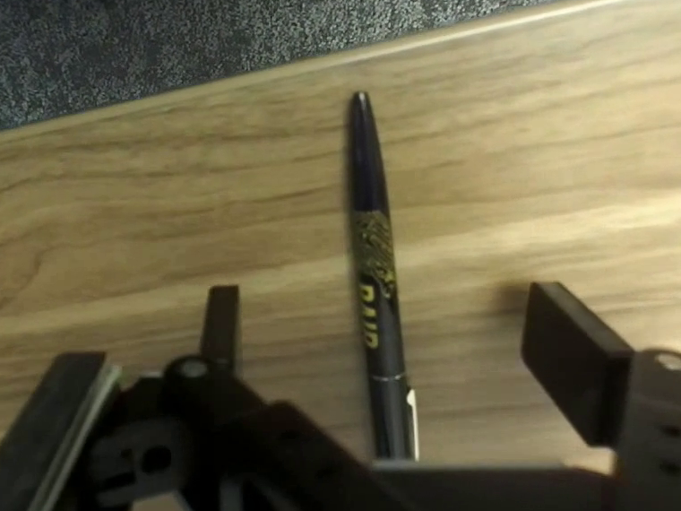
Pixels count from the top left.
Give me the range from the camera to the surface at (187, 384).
113 millimetres.
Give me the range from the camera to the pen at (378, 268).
165 millimetres.
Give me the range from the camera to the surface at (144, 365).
181 millimetres.
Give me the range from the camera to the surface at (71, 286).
175 millimetres.
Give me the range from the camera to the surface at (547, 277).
171 millimetres.
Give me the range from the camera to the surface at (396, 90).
158 millimetres.
